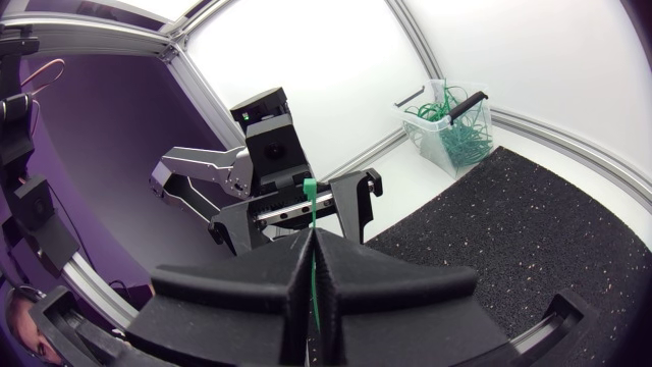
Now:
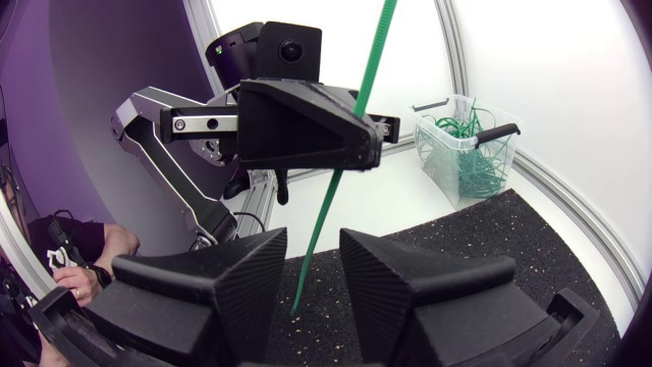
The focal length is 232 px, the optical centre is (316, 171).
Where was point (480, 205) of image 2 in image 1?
[475, 169]
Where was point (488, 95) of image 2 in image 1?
[457, 70]
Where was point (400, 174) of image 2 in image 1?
[404, 164]
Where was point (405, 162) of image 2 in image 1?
[405, 152]
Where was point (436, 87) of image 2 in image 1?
[412, 77]
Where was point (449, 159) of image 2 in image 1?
[436, 140]
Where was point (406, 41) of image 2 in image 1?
[373, 46]
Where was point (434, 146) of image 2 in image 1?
[422, 132]
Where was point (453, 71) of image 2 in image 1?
[422, 59]
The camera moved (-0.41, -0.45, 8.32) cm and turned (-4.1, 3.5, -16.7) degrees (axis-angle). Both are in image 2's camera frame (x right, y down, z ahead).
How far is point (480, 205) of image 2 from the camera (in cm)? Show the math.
Same point in image 1: (475, 169)
Lens distortion: too large to triangulate
Depth by eye ≈ 38.8 cm
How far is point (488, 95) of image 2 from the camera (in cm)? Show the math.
Same point in image 1: (457, 70)
Lens distortion: too large to triangulate
Depth by eye ≈ 52.6 cm
